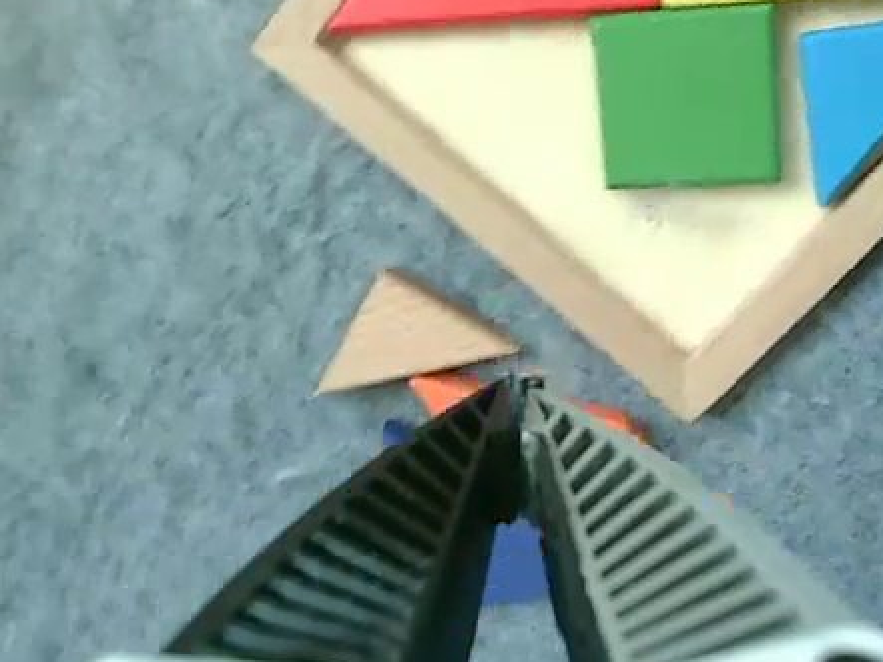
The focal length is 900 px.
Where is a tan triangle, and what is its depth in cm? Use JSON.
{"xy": [405, 339], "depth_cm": 19.6}
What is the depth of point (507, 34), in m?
0.185
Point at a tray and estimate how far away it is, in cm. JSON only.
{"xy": [495, 120], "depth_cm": 18.9}
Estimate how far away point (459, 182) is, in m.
0.187
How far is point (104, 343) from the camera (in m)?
0.217
